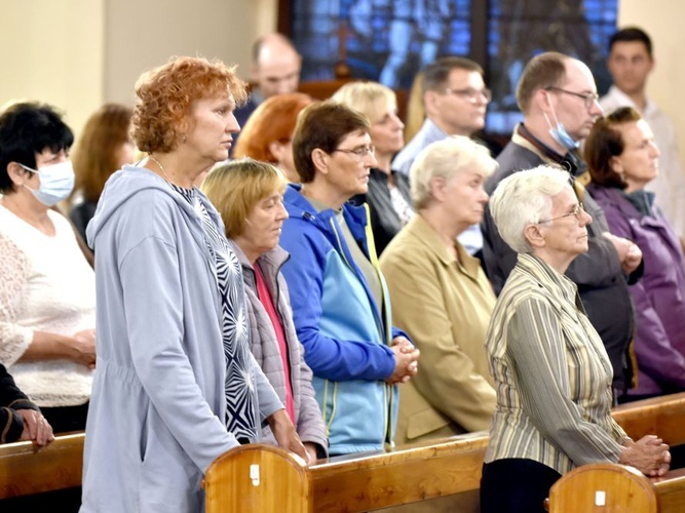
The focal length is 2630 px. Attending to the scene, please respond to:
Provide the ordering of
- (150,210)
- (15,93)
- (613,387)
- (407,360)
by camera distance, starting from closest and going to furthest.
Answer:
(150,210) → (407,360) → (613,387) → (15,93)

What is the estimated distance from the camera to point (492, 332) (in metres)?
6.27

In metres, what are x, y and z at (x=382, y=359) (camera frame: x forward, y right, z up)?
(7.26, 0.11, -0.28)

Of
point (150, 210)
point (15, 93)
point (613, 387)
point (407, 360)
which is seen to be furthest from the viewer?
point (15, 93)

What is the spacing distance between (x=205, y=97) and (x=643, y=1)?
925cm

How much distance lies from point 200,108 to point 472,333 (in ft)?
8.58

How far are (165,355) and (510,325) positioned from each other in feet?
3.64

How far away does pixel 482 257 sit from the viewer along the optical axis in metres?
9.79

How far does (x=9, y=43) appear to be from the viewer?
598 inches

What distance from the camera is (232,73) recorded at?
6.05 m

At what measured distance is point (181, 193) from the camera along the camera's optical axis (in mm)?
5735

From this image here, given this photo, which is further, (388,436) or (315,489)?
(388,436)

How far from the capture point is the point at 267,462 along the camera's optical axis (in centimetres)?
564

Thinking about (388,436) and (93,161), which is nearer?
(388,436)

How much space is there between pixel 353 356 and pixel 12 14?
841 centimetres

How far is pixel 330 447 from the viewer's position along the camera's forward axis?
729 centimetres

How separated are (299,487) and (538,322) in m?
0.81

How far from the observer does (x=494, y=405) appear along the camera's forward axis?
26.8 feet

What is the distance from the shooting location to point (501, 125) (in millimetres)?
16701

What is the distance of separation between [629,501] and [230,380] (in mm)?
925

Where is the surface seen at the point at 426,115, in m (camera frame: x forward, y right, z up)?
(11.52, 0.37, 0.62)

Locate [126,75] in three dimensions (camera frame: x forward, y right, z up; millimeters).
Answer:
(15292, -1252, 1053)

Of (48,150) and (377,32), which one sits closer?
(48,150)
